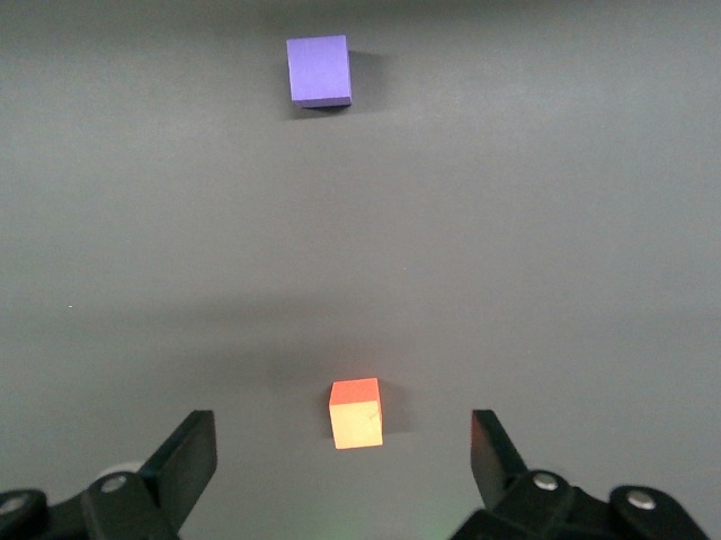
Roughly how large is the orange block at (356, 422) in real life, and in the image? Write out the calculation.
Physical size ≈ 8.5 cm
Edge pixels: (352, 380), (359, 448)
Size in pixels = √((359 − 352)² + (448 − 380)²) = 68 px
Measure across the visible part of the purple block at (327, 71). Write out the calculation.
Physical size ≈ 6.3 cm
Edge pixels: (288, 75), (350, 70)
Size in pixels = √((350 − 288)² + (75 − 70)²) = 62 px
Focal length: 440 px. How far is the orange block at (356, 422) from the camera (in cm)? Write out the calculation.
Distance from the camera = focal length × physical size / size in pixels = 440 × 8.5 / 68 = 55.0 cm
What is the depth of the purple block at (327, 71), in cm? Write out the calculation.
Distance from the camera = focal length × physical size / size in pixels = 440 × 6.3 / 62 = 44.7 cm
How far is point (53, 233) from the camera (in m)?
0.546
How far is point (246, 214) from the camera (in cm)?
53.7
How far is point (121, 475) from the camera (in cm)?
11.3
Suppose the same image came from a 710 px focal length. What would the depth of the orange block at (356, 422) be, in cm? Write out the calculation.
Distance from the camera = focal length × physical size / size in pixels = 710 × 8.5 / 68 = 88.8 cm
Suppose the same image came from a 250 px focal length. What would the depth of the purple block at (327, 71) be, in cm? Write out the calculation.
Distance from the camera = focal length × physical size / size in pixels = 250 × 6.3 / 62 = 25.4 cm
